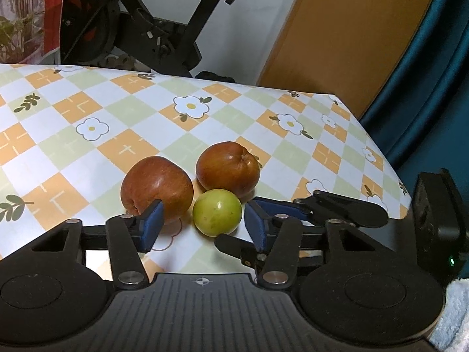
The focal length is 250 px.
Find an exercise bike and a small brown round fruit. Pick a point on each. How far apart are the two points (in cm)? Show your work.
Exercise bike: at (95, 24), depth ≈ 89.1 cm
Small brown round fruit: at (154, 179), depth ≈ 19.2 cm
Gap across the image ≈ 70.6 cm
Depth gap = 89.1 − 19.2 = 69.9 cm
Total distance = √(gap across the image² + depth gap²) = √(70.6² + 69.9²) = 99.3 cm
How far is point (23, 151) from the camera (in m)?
0.226
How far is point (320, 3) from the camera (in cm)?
43.5
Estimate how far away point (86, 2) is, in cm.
81.5
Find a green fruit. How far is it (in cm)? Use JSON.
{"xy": [217, 210], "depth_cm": 21.0}
